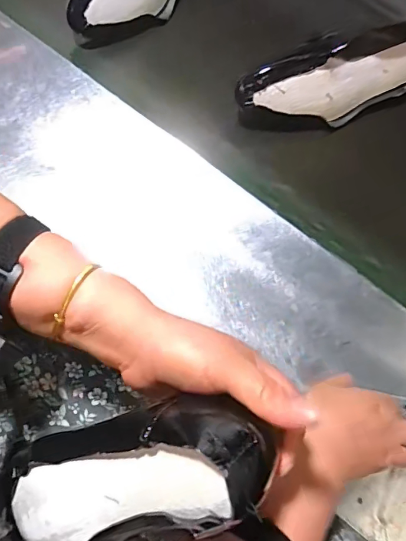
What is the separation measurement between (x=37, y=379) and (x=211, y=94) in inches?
20.02

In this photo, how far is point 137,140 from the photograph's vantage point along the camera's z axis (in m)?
0.521

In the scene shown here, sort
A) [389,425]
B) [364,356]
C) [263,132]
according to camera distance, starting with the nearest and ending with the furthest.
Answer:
[389,425] → [364,356] → [263,132]

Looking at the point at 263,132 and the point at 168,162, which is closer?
the point at 168,162

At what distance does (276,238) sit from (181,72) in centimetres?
33.6

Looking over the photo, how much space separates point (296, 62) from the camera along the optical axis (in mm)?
531

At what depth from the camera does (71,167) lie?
512 mm

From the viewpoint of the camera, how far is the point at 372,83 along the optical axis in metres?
0.579

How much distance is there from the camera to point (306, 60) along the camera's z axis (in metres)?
0.530

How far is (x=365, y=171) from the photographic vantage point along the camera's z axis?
0.803 meters

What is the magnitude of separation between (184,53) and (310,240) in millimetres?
369

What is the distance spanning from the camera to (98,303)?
0.900 feet

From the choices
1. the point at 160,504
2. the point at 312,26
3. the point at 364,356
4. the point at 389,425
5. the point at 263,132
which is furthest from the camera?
the point at 312,26

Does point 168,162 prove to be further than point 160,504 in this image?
Yes

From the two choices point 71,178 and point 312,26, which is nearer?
point 71,178

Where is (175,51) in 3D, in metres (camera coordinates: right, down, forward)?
(-0.043, -0.333, 0.656)

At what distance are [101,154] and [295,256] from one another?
0.855 ft

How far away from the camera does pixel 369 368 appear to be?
0.478 m

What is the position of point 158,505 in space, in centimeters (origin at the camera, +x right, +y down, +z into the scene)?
(-2.7, 14.1, 26.1)

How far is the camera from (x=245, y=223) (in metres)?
0.504

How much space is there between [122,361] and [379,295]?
1.089 ft

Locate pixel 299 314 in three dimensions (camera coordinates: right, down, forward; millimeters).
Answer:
(108, 49, 495)

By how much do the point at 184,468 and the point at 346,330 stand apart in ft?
0.992
